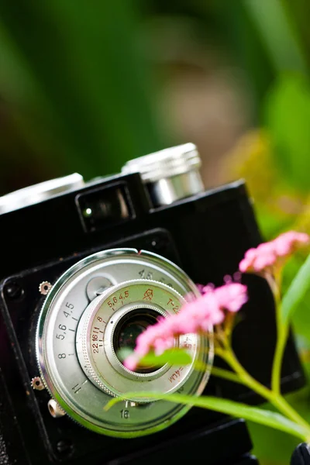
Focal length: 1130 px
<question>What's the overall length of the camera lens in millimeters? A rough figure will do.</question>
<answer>17 millimetres</answer>
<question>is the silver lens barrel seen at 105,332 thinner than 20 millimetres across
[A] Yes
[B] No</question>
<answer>B</answer>
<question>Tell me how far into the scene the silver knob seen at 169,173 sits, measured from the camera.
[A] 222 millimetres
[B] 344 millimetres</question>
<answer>B</answer>
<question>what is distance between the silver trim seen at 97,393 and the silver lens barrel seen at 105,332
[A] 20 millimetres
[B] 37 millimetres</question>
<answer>A</answer>
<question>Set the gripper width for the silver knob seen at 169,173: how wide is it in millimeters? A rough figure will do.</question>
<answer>24 millimetres</answer>
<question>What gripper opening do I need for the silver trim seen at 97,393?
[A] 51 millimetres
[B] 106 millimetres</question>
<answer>A</answer>
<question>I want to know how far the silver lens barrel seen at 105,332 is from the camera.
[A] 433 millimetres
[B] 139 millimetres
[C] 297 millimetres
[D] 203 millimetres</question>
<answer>C</answer>
